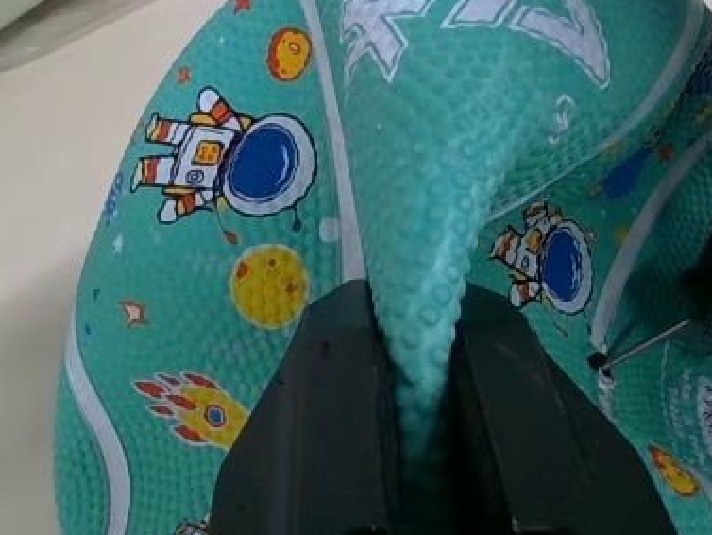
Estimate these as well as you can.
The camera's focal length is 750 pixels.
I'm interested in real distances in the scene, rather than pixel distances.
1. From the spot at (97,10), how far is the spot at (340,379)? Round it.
Roughly 15 inches
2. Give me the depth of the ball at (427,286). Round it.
Roughly 3 inches
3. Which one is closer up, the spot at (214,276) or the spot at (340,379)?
The spot at (340,379)
